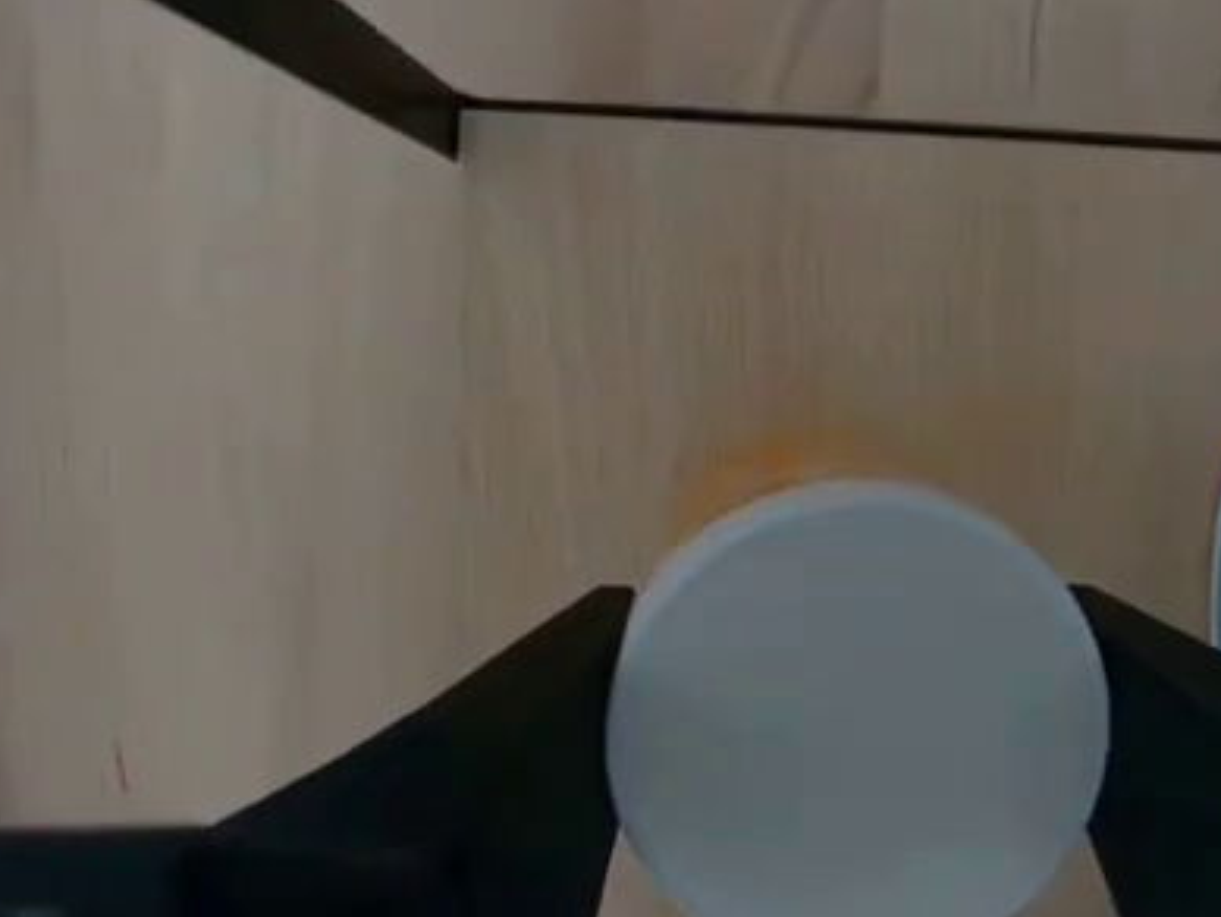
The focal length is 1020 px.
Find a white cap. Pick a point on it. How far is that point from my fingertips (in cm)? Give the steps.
Where the fingertips would meet: at (854, 646), depth ≈ 11.0 cm
White cap: at (861, 705), depth ≈ 8.7 cm
Forward = object depth - fingertip depth = 8.7 - 11.0 = -2.3 cm
Right of the fingertips ≈ -0.1 cm
Down from the fingertips ≈ 0.1 cm
Distance = √(forward² + right² + down²) = √((-2.3)² + (-0.1)² + 0.1²) = 2.3 cm
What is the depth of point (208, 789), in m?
0.221
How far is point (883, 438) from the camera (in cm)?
16.3
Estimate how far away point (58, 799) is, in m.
0.221
